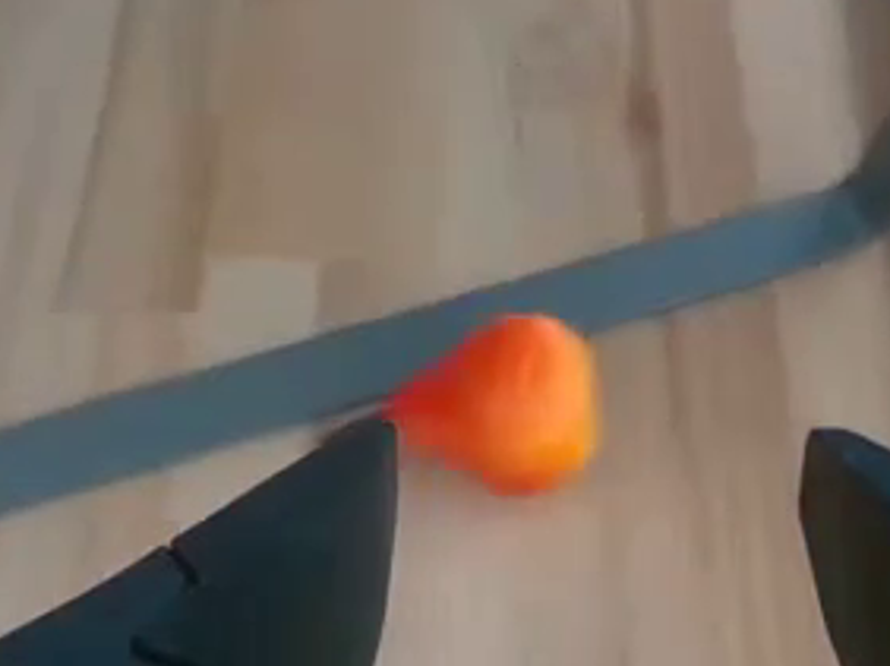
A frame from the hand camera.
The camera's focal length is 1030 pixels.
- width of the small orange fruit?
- Just about 0.032 meters.
